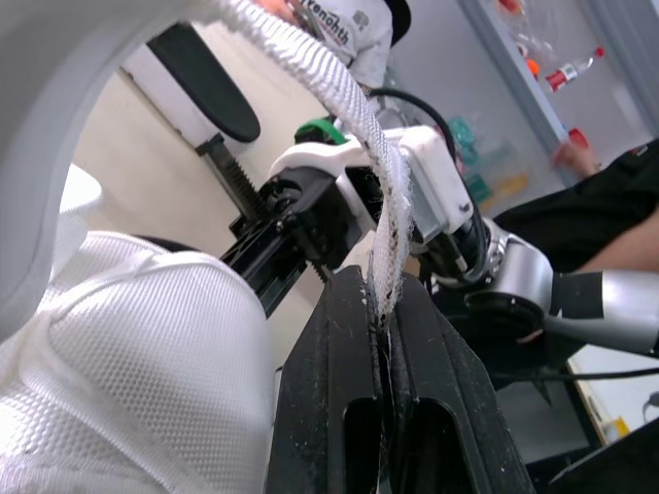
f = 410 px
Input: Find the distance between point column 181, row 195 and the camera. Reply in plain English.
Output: The range from the camera to point column 181, row 195 is 0.248 metres.
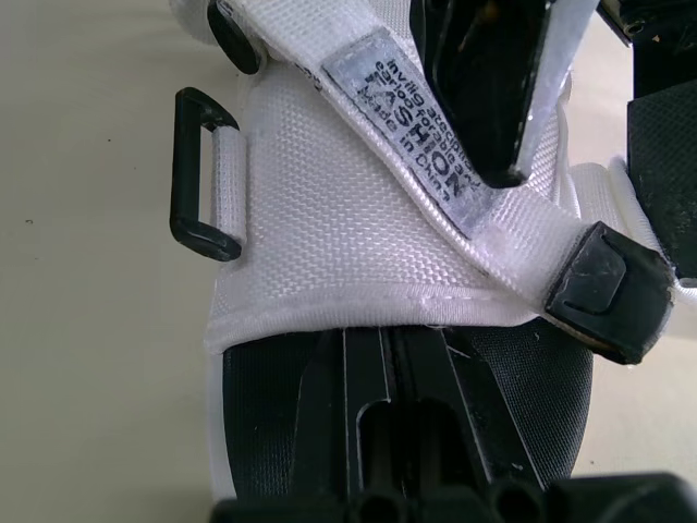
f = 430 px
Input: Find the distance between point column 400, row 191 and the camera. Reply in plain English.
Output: The range from the camera to point column 400, row 191 is 0.079 metres.
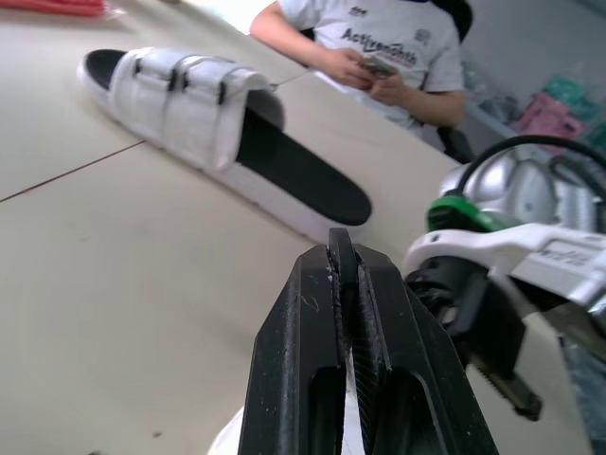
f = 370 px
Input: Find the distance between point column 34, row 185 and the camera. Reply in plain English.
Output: The range from the camera to point column 34, row 185 is 0.213 metres.
